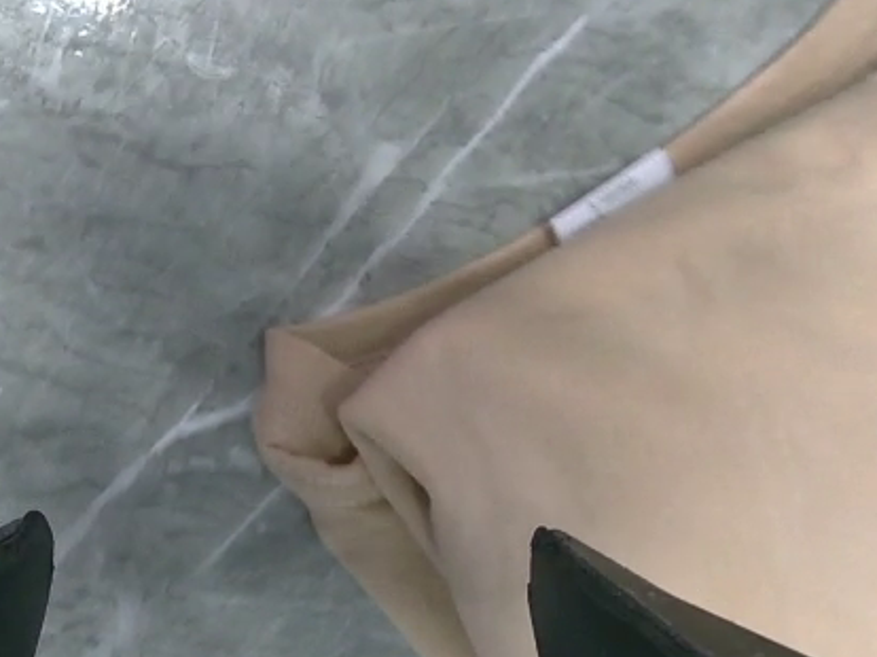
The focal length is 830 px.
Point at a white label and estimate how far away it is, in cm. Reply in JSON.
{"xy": [651, 172], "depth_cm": 19.5}
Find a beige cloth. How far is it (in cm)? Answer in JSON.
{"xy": [736, 386], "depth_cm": 19.0}
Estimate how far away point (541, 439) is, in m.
0.179
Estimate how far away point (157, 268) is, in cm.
17.3
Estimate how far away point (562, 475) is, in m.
0.183
